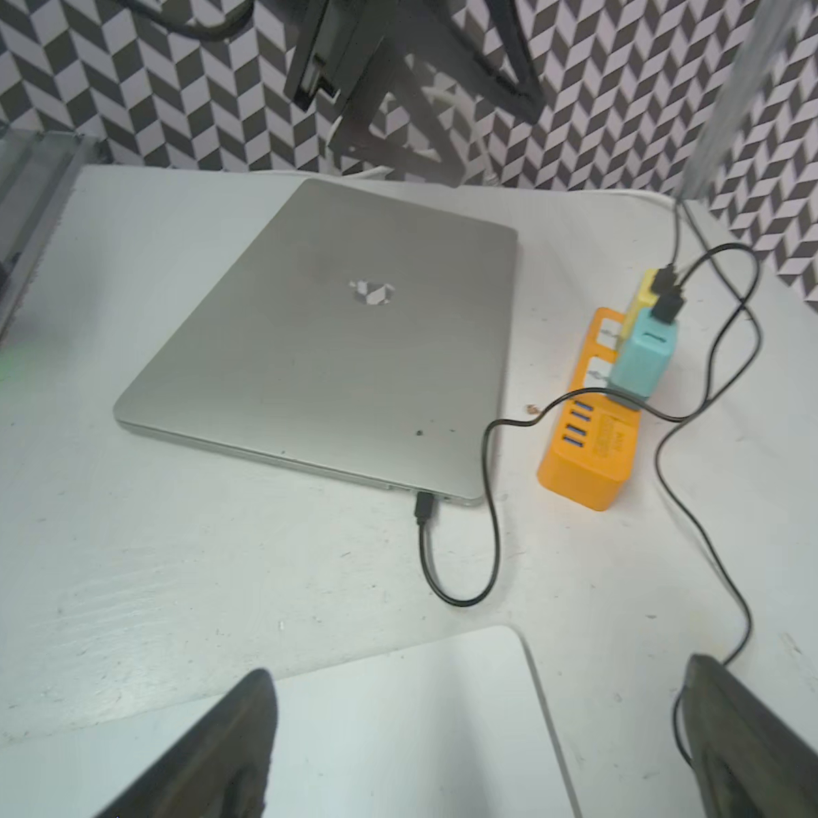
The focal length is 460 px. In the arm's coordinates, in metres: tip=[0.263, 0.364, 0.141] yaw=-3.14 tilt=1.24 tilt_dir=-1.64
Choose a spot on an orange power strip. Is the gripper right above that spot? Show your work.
Orange power strip: at (587, 461)
Going straight down, the gripper lands at: (392, 789)
Error right in the image ≈ 0.100 m
Error up in the image ≈ 0.146 m
Image right, in the arm's axes = (cos(yaw), sin(yaw)) = (cos(-3.14), sin(-3.14)) = (-1.000, -0.002)
Image up, in the arm's axes = (-sin(yaw), cos(yaw)) = (0.002, -1.000)
Move = error right × image right + error up × image up = 0.100 × (-1.000, -0.002) + 0.146 × (0.002, -1.000) = (-0.100, -0.146) m
Goal = tip + move = (0.263, 0.364) + (-0.100, -0.146) = (0.163, 0.218) m
Distance to move = √((-0.100)² + (-0.146)²) = 0.177 m
Lined up (within 0.02 m)? 0.177 ≥ 0.02, so no
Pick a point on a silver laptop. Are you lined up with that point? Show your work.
Silver laptop: at (332, 365)
Going straight down, the gripper lands at: (392, 789)
Error right in the image ≈ -0.061 m
Error up in the image ≈ 0.218 m
Image right, in the arm's axes = (cos(yaw), sin(yaw)) = (cos(-3.14), sin(-3.14)) = (-1.000, -0.002)
Image up, in the arm's axes = (-sin(yaw), cos(yaw)) = (0.002, -1.000)
Move = error right × image right + error up × image up = -0.061 × (-1.000, -0.002) + 0.218 × (0.002, -1.000) = (0.061, -0.218) m
Goal = tip + move = (0.263, 0.364) + (0.061, -0.218) = (0.324, 0.146) m
Distance to move = √(0.061² + (-0.218)²) = 0.226 m
Lined up (within 0.02 m)? 0.226 ≥ 0.02, so no
